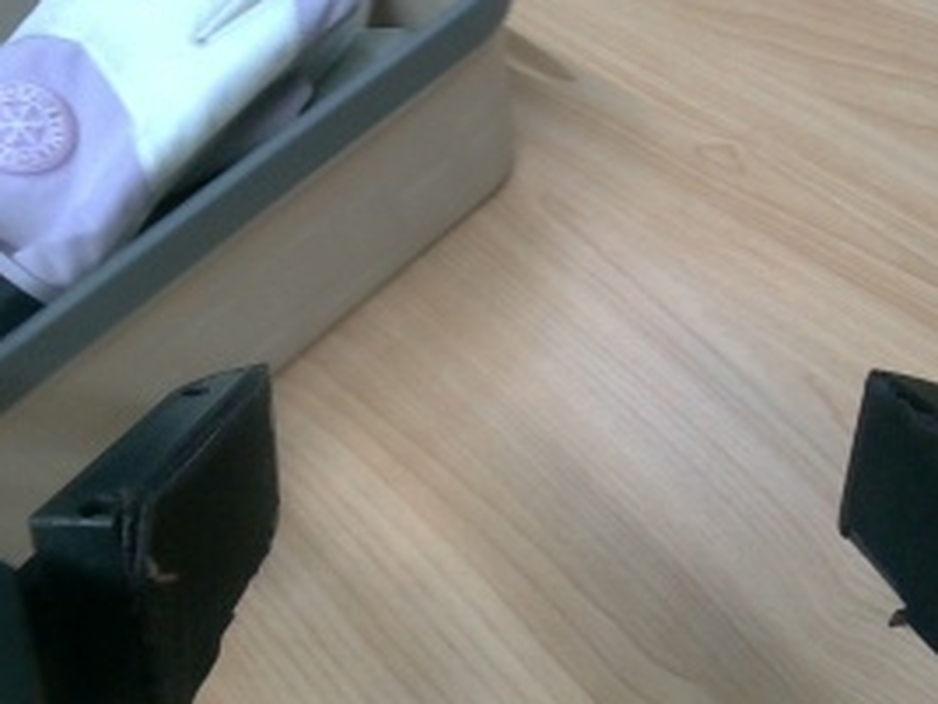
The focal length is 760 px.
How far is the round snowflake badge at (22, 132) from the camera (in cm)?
24.2
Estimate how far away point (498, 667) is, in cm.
21.4
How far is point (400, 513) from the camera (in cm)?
23.9
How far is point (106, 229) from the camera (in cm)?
22.5
